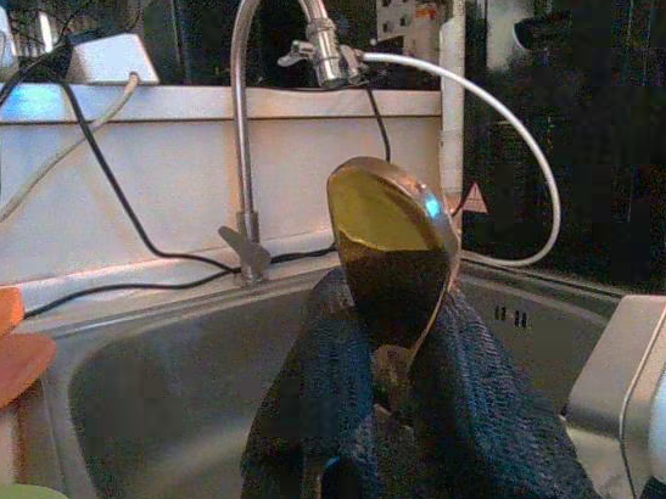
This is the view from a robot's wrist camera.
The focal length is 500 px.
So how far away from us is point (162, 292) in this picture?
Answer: Around 582 millimeters.
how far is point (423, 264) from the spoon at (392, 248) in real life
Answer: roughly 5 millimeters
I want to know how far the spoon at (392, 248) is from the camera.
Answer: The spoon at (392, 248) sits about 74 millimeters away.
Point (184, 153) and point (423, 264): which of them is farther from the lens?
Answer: Point (184, 153) is farther.
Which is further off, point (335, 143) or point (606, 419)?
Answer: Point (335, 143) is the farther one.
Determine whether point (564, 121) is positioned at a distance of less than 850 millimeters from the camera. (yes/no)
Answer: yes
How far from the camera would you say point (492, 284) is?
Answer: I'd say 604 millimeters.
